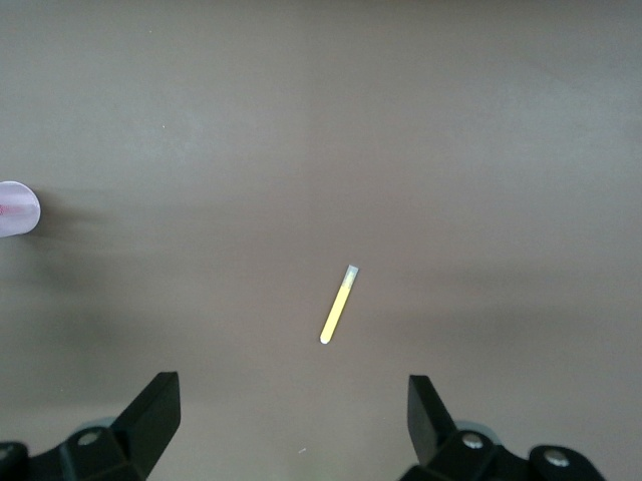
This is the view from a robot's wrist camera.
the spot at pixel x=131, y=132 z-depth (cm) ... 57.1
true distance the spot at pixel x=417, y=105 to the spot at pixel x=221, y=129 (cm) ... 28.8
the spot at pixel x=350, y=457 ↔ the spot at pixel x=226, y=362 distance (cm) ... 26.3
